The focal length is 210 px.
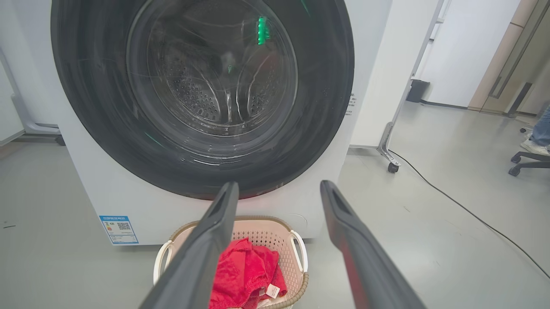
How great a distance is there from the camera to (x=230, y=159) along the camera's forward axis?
0.38m

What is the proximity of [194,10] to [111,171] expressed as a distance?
333mm

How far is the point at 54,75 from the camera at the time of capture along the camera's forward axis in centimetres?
30.2

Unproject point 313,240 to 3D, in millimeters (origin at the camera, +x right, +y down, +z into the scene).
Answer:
(117, 285, 638)

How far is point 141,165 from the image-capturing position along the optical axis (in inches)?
13.98

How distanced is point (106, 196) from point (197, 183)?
0.719ft

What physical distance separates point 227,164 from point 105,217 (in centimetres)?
33.3

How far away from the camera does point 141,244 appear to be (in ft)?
1.69

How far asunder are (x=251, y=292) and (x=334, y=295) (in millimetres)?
255

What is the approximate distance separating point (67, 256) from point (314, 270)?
1.944 feet

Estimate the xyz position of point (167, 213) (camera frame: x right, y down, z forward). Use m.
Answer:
(-0.247, 0.151, 0.477)

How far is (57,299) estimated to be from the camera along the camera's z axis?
37.7 cm

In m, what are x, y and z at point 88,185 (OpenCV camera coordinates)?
(-0.373, 0.075, 0.407)

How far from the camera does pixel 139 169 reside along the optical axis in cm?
35.5

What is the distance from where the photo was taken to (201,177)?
15.11 inches

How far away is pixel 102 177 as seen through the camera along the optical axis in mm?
403

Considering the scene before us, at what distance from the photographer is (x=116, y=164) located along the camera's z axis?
391 millimetres
